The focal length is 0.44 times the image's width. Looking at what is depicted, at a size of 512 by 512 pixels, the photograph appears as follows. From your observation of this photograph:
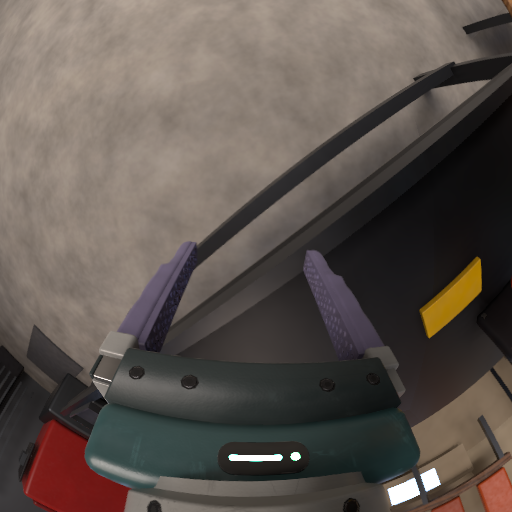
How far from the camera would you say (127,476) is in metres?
0.025

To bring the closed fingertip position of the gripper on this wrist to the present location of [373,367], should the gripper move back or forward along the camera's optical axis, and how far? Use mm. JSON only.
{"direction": "back", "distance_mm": 110}

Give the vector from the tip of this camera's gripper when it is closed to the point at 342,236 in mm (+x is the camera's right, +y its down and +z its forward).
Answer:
(78, -17, 17)

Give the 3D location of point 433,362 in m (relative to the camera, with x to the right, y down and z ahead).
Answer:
(0.367, 0.220, 0.332)

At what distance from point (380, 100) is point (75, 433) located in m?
3.572

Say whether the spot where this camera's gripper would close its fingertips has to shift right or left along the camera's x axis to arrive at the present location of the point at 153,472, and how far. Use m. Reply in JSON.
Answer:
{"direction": "left", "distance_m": 0.017}

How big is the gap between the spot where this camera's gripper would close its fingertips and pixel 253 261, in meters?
0.946

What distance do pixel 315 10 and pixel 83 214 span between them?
5.107ft

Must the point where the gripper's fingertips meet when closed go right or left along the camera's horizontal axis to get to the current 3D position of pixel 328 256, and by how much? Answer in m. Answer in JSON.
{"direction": "right", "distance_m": 0.075}

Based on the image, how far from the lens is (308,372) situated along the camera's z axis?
57 millimetres

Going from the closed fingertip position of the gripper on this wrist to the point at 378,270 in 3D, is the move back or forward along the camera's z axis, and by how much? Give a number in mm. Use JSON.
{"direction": "forward", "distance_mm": 59}

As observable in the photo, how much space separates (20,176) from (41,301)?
98.8 cm

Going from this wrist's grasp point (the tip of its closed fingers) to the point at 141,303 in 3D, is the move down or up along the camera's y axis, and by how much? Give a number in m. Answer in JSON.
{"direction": "down", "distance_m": 0.021}

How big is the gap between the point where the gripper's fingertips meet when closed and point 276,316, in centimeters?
10.8

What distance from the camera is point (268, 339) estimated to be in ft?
0.867

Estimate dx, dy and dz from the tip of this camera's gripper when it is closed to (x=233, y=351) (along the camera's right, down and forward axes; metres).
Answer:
(-0.025, 0.122, 0.104)

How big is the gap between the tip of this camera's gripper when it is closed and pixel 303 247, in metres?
0.049

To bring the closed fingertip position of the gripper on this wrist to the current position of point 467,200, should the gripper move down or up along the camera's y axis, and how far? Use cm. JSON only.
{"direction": "up", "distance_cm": 7.0}

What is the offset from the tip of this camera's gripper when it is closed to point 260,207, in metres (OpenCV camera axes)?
(0.018, -0.156, 0.550)

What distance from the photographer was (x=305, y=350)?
0.907 ft
